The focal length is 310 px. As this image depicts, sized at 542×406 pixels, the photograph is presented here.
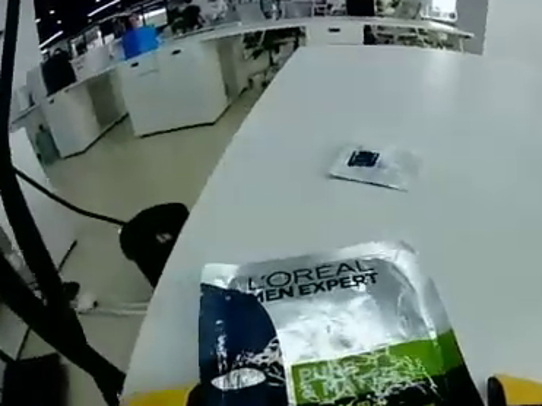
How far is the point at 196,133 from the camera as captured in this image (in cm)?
243.4

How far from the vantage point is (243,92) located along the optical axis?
317.4 centimetres

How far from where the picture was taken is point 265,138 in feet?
1.015

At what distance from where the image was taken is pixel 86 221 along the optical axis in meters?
1.751

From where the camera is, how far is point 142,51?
7.586 feet

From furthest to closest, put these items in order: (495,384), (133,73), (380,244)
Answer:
(133,73)
(380,244)
(495,384)

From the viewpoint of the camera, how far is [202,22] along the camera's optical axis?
4.553 meters

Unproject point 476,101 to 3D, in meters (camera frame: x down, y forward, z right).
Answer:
(-0.160, 0.358, 0.284)

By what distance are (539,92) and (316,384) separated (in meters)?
0.667

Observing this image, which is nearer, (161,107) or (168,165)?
(168,165)

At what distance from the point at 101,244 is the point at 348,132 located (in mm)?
1638

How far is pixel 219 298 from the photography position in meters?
0.154

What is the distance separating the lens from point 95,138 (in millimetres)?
2961

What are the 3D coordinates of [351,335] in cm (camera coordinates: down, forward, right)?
(5.8, 12.4, 3.4)

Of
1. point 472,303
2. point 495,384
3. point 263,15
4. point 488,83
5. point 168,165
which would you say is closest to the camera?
point 495,384

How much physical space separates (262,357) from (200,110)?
259.4cm

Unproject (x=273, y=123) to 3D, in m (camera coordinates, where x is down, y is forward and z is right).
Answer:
(-0.089, 0.340, 0.001)

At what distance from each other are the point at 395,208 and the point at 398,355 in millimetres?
107

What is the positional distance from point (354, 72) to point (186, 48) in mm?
2122

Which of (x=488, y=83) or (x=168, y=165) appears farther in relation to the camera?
(x=168, y=165)

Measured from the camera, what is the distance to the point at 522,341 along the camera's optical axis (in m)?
0.099

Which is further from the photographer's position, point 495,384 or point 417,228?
point 417,228

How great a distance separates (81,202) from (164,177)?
71.9 centimetres
